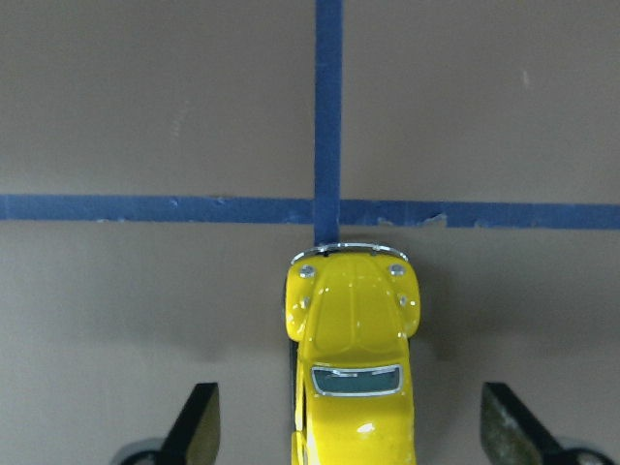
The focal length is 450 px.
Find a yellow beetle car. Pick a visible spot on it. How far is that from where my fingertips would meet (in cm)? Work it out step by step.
Where the fingertips would meet: at (347, 395), depth ≈ 16.0 cm
Yellow beetle car: at (352, 294), depth ≈ 15.1 cm
Forward = object depth − fingertip depth = 15.1 − 16.0 = -0.9 cm
Right of the fingertips ≈ 0.1 cm
Down from the fingertips ≈ -3.7 cm
Straight-line distance = √(forward² + right² + down²) = √((-0.9)² + 0.1² + (-3.7)²) = 3.8 cm
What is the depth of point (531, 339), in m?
0.180
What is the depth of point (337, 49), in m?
0.166
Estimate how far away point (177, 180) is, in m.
0.171
